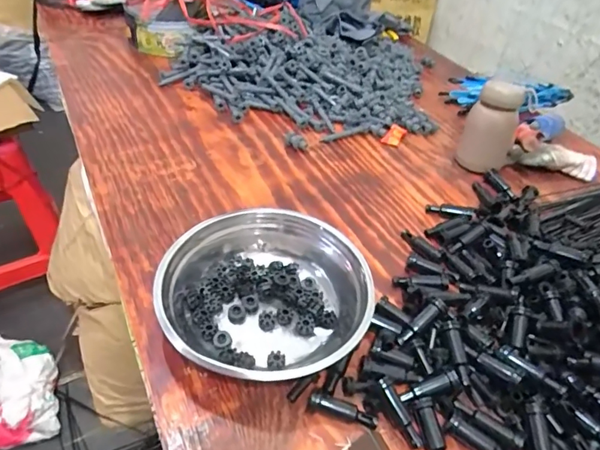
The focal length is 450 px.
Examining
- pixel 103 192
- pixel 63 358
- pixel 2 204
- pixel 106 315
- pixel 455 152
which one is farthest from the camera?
pixel 2 204

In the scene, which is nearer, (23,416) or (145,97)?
(145,97)

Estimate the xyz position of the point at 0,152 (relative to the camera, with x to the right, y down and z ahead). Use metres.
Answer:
(-0.750, -0.183, 1.131)

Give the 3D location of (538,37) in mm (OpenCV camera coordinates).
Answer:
(976, -769, 1847)

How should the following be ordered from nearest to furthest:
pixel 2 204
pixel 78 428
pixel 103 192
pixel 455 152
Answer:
pixel 103 192 → pixel 455 152 → pixel 78 428 → pixel 2 204

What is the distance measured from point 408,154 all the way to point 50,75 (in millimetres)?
2093

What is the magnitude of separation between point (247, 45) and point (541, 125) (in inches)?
24.01

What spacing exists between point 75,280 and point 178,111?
45.3cm

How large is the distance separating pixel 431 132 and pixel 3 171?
105.4 cm

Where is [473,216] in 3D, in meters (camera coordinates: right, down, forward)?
(0.259, -0.012, 0.674)

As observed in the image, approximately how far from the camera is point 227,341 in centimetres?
47.2

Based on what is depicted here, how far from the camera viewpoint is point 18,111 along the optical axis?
3.577ft

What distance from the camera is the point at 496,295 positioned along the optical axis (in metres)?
0.532

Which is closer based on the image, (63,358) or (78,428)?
(78,428)

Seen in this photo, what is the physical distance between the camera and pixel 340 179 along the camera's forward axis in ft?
2.411

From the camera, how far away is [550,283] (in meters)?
0.533

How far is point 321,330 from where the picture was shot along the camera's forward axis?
1.646ft

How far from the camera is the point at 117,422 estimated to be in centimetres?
112.8

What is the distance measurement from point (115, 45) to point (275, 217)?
743 millimetres

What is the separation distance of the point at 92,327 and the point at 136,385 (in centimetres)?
17.5

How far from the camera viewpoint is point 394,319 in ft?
1.681

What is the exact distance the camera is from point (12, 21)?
222.5 cm
